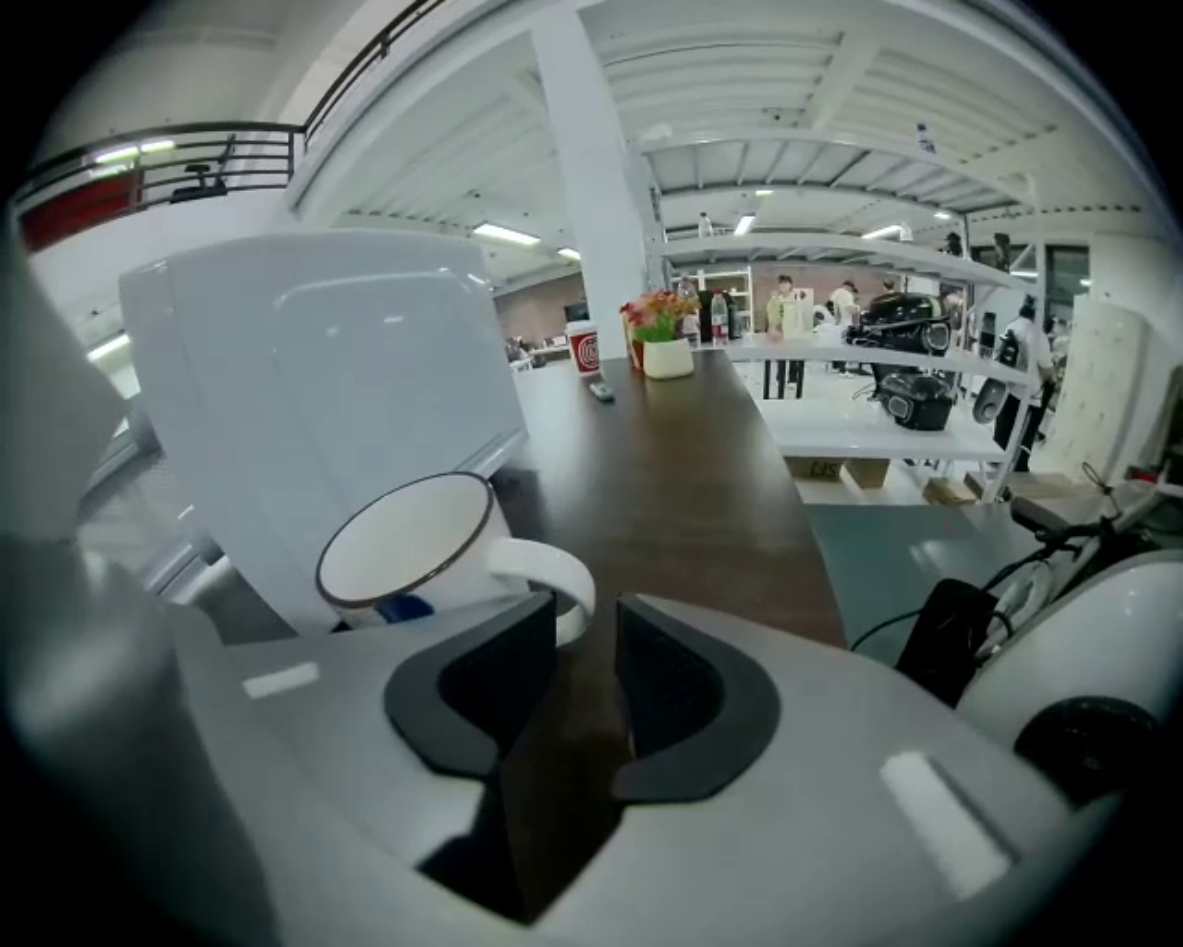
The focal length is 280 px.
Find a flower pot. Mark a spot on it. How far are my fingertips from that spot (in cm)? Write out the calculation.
Where the fingertips would meet: pixel (573, 596), depth: about 10.7 cm
Flower pot: pixel (664, 352), depth: about 53.8 cm
Forward = object depth - fingertip depth = 53.8 - 10.7 = 43.1 cm
Right of the fingertips: about 15.8 cm
Down from the fingertips: about -28.3 cm
Straight-line distance = sqrt(forward^2 + right^2 + down^2) = sqrt(43.1^2 + 15.8^2 + (-28.3)^2) = 53.9 cm
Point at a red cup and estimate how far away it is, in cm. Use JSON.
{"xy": [581, 344], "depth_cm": 67.9}
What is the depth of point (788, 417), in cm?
124.0
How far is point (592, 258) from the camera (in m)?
0.849
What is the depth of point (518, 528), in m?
0.226
